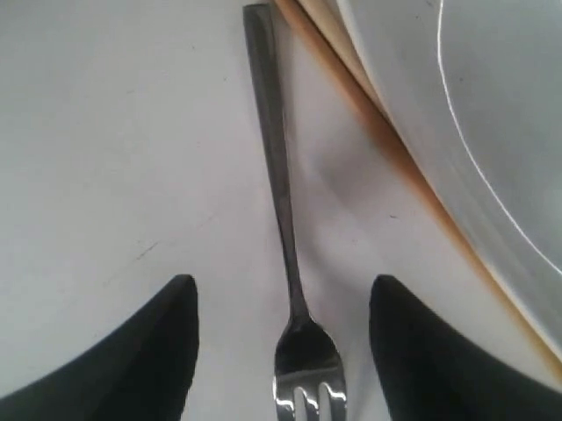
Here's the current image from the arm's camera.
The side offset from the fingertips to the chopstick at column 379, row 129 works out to 3cm to the right.
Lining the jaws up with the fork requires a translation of 1cm to the right and 3cm down.
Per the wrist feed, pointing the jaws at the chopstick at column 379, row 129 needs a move up.
